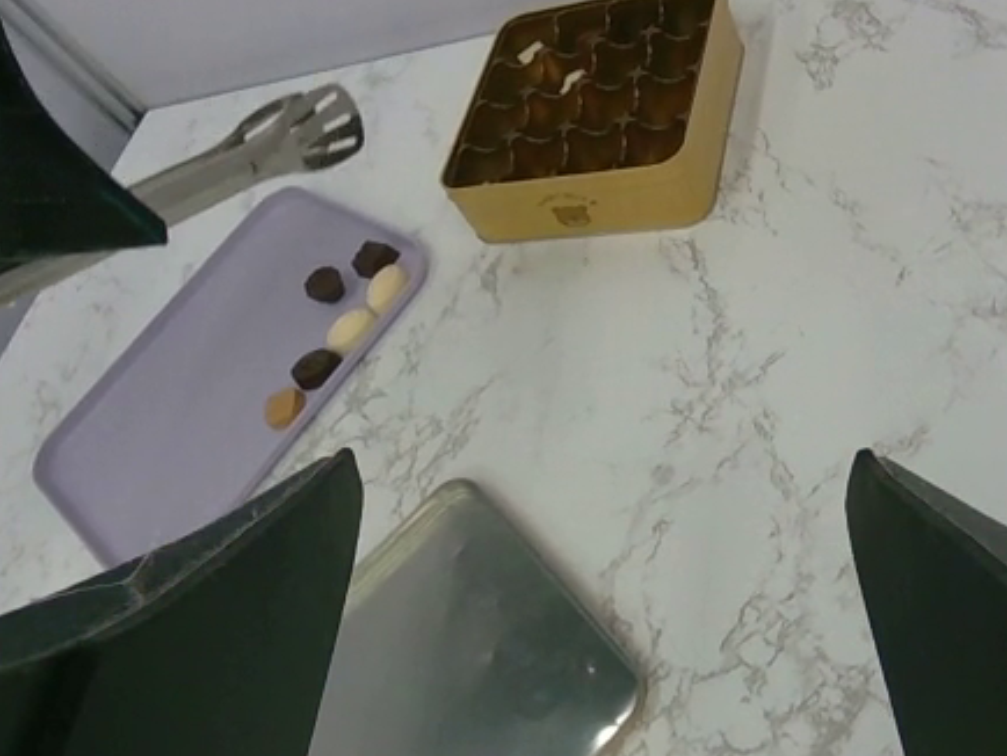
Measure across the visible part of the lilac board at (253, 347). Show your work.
Real size ≈ 30.9 cm
Opposite edges: (84, 537), (367, 221)
Size in pixels = sqrt((367 - 84)^2 + (537 - 221)^2) = 424 px
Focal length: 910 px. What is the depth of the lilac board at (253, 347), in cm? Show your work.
Distance from the camera = focal length * real size / size in pixels = 910 * 30.9 / 424 = 66.3 cm
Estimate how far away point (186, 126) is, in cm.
93.0
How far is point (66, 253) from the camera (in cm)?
40.3
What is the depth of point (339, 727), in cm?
48.8
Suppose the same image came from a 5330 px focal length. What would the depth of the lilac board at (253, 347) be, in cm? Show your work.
Distance from the camera = focal length * real size / size in pixels = 5330 * 30.9 / 424 = 388.4 cm
